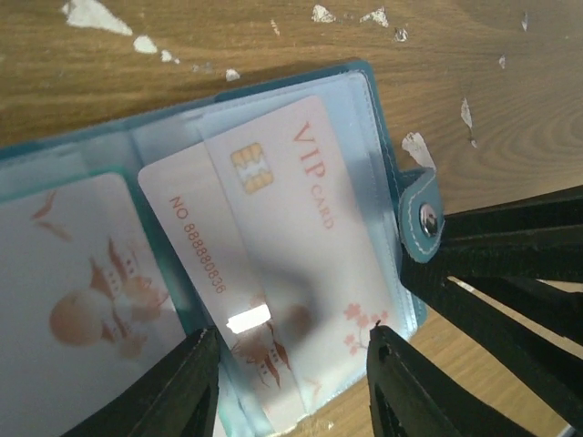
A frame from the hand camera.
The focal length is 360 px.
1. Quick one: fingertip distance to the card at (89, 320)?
Roughly 5.0 cm
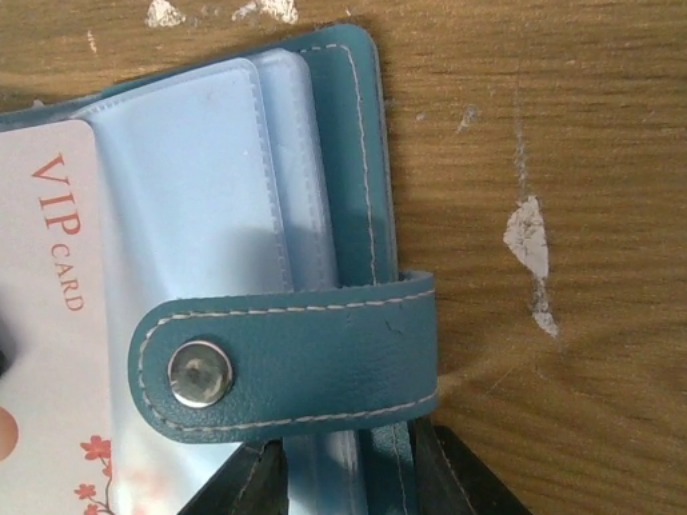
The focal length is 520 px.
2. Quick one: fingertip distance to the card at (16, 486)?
Roughly 7.0 cm
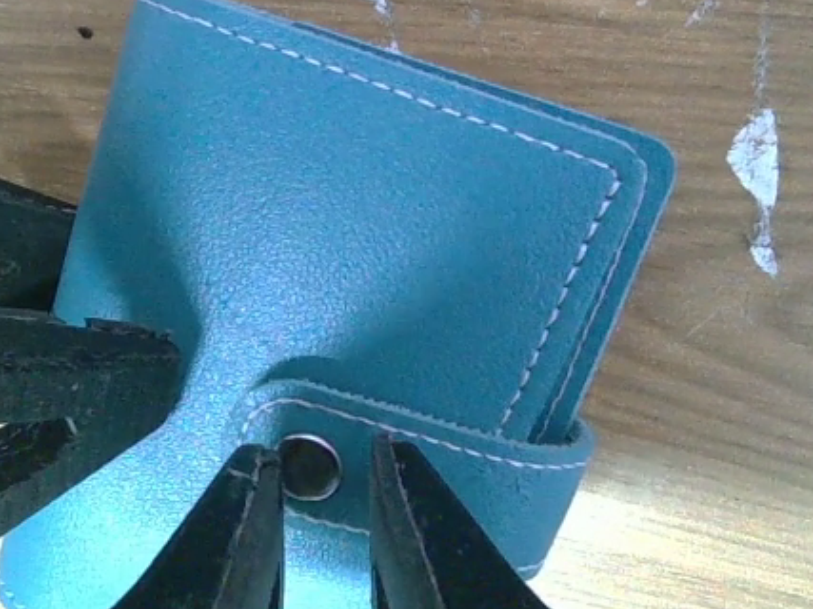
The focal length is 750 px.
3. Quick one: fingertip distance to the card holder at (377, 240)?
Roughly 3.2 cm
